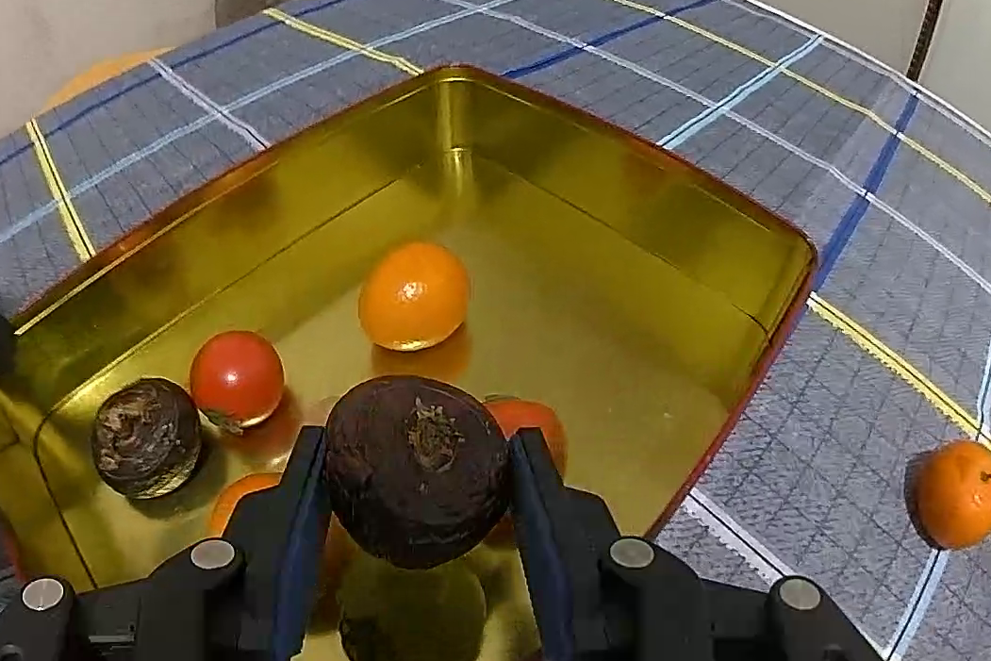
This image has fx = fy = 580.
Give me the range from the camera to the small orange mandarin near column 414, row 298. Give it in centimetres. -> 18.3 centimetres
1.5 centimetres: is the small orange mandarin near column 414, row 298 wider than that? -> yes
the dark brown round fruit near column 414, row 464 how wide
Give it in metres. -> 0.035 metres
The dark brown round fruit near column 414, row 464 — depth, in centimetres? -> 10.3 centimetres
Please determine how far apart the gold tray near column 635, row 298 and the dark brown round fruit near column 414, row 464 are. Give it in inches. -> 5.5 inches
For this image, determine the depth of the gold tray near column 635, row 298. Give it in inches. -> 8.3 inches
